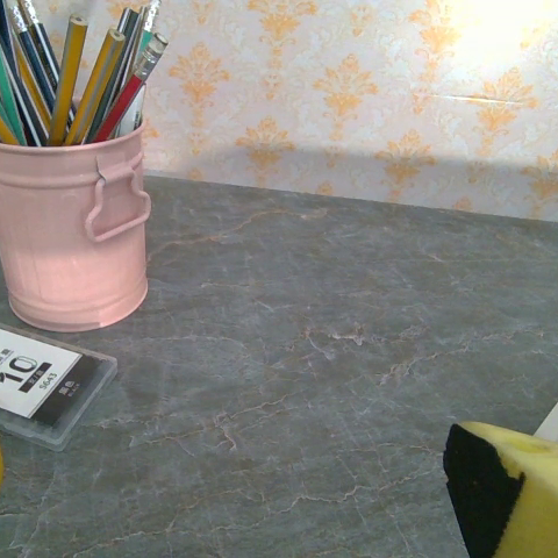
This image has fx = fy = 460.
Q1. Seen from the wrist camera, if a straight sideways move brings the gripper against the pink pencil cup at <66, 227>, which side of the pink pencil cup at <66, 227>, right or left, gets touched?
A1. right

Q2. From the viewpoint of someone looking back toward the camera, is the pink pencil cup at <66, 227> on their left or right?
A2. right

